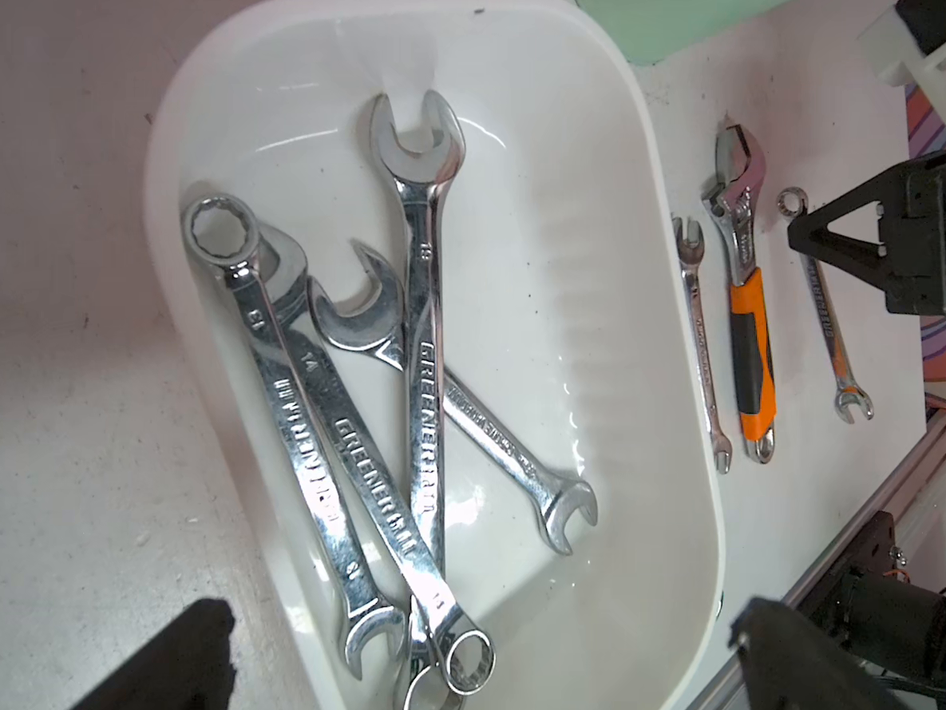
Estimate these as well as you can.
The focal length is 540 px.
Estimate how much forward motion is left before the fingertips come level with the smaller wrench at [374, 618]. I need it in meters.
approx. 0.072 m
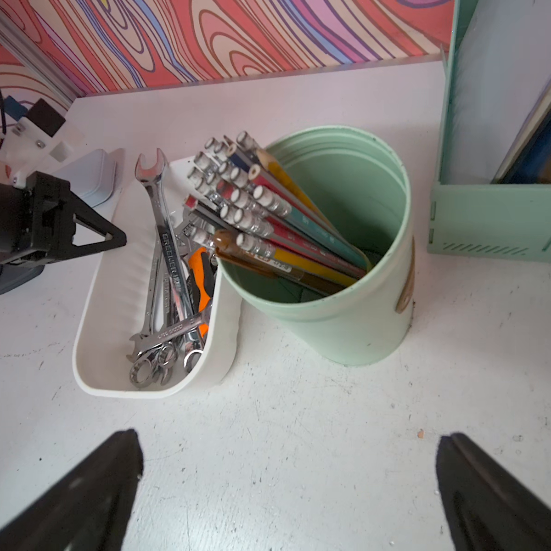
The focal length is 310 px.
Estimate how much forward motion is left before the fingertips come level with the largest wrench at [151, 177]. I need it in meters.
approx. 0.317 m
